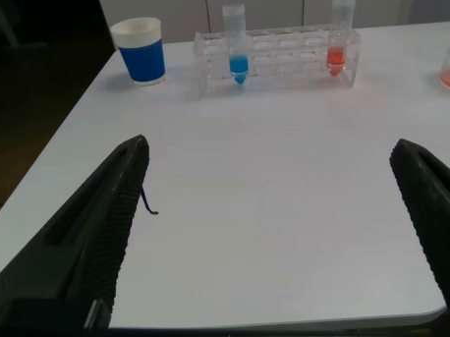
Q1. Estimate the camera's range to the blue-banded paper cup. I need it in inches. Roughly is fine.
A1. 18

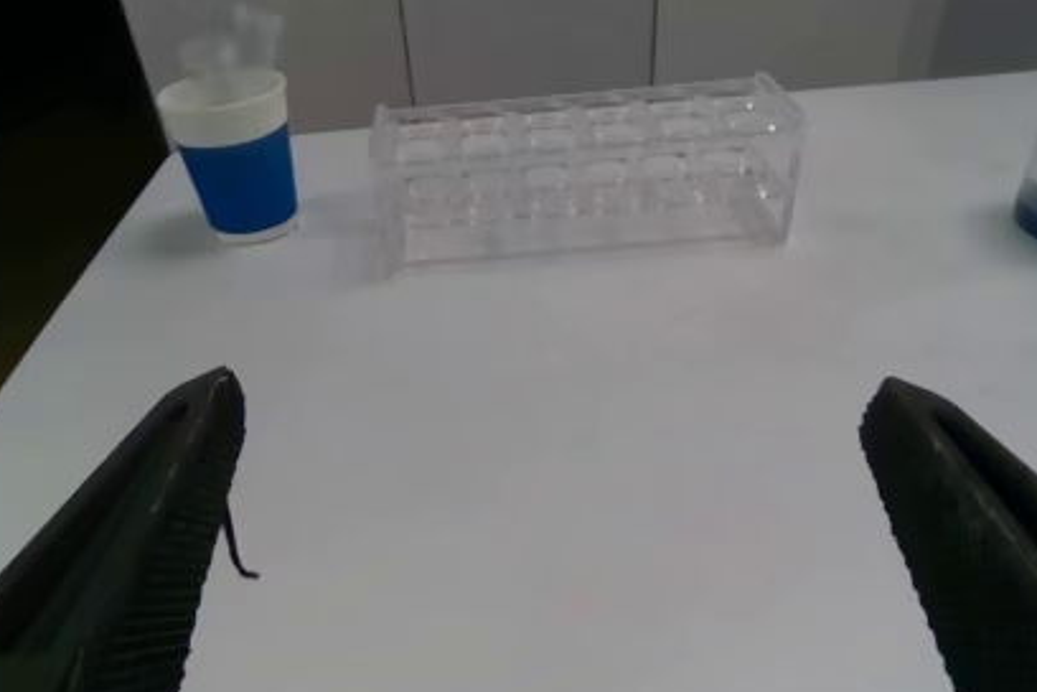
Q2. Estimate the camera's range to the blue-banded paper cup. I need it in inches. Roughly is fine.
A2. 19

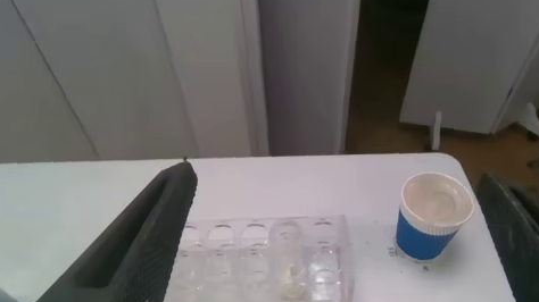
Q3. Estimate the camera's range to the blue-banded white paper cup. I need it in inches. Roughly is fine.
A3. 15

